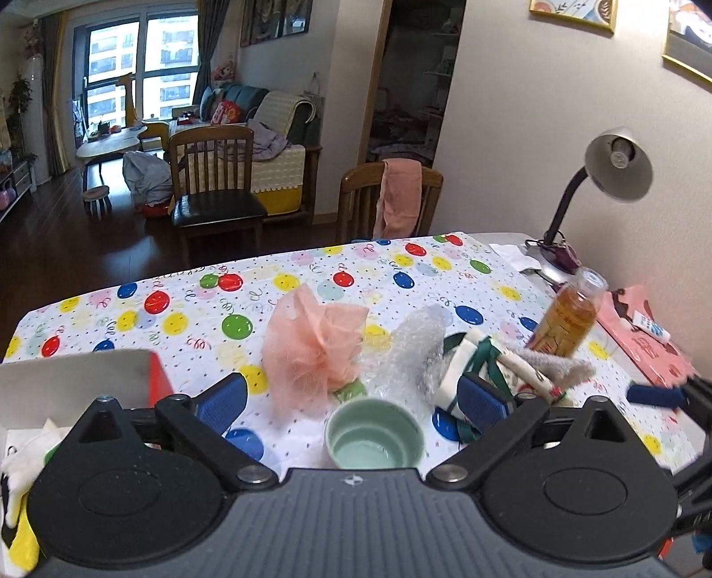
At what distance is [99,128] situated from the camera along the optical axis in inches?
99.63

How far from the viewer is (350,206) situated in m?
1.093

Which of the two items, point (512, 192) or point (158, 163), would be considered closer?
point (512, 192)

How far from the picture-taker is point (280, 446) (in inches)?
12.49

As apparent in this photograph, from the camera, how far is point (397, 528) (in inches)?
1.71

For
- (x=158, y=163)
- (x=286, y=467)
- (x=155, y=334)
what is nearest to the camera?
(x=286, y=467)

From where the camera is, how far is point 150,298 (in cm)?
45.5

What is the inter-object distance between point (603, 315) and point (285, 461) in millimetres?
680

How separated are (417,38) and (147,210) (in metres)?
3.547

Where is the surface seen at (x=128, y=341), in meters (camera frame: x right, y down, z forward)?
(-0.309, 0.062, 0.383)

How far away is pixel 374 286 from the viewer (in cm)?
55.7

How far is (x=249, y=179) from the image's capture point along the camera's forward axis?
5.336ft

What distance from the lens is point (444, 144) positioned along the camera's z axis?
1.125 m

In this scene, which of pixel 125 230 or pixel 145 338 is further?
pixel 125 230

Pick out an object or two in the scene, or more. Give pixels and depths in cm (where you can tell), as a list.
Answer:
- pink mesh puff [311, 351]
- orange bottle [569, 320]: 34.1 cm
- grey cloth [552, 364]: 34.8 cm
- green cup [374, 437]: 31.0 cm
- bubble wrap [413, 347]: 44.2 cm

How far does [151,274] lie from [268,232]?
0.788m

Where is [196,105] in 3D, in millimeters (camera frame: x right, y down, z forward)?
(-2052, -2517, 3502)

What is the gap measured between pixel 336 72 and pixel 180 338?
6.232ft
